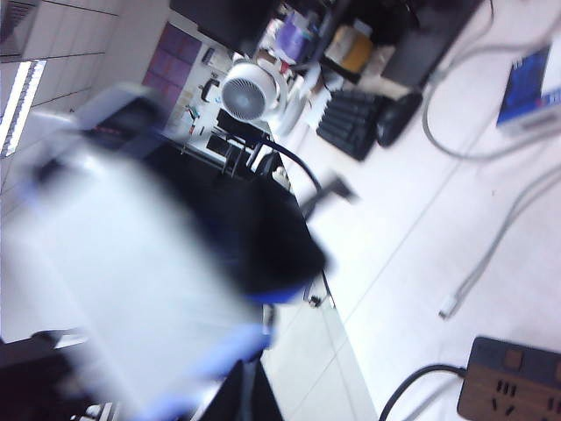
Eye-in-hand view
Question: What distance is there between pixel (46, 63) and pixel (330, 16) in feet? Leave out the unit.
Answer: 13.0

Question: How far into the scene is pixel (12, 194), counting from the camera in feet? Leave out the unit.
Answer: 15.2

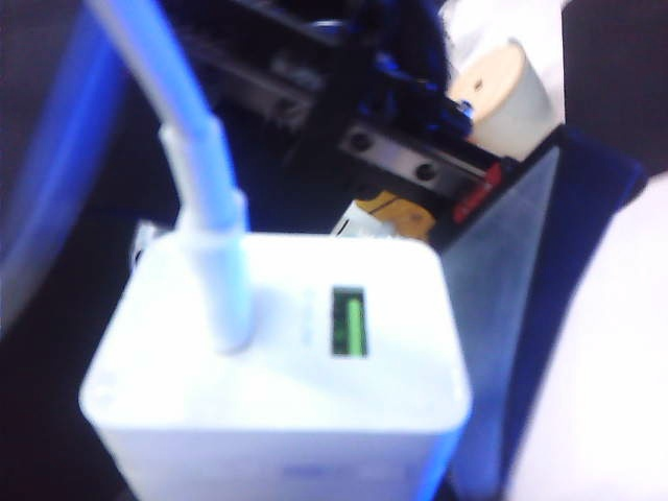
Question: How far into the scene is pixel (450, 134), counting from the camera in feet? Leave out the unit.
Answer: 0.4

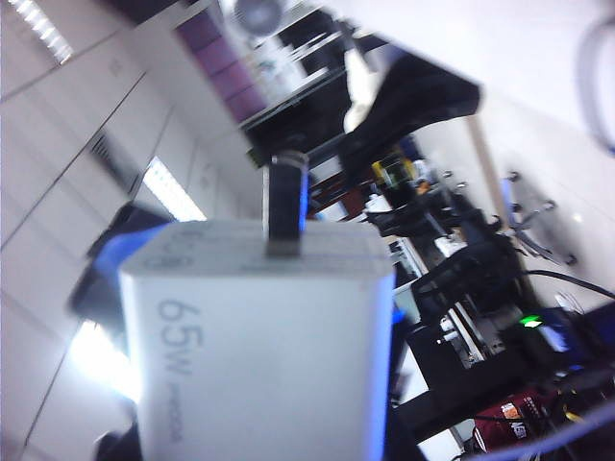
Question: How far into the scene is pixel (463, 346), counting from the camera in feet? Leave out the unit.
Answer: 11.5

